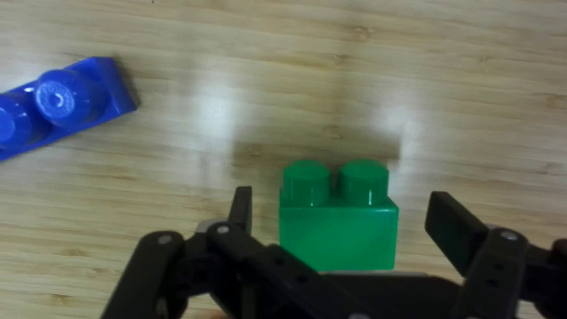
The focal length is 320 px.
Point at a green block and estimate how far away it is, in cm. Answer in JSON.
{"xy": [339, 239], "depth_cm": 18.3}
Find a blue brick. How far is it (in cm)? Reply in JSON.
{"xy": [71, 99], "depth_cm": 15.4}
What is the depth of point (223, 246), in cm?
10.6
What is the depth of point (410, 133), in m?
0.207
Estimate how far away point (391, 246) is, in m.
0.185
